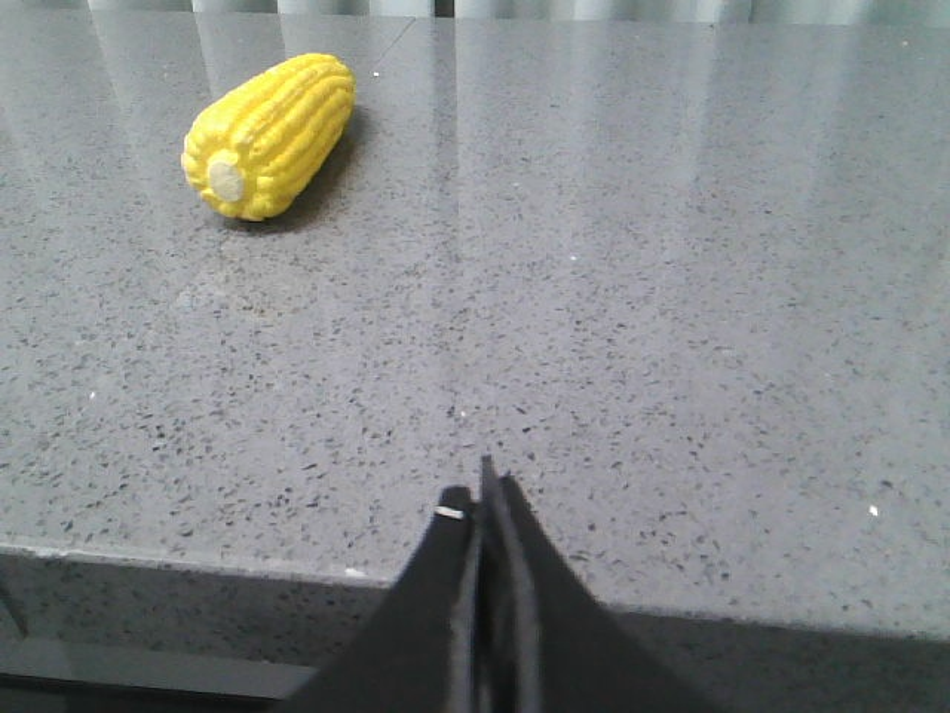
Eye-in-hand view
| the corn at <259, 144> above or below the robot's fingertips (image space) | above |
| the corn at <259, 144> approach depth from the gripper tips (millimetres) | 210 |
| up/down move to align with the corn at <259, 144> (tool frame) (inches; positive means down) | -1.6 |
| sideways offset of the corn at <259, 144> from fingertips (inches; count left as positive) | 3.6 |
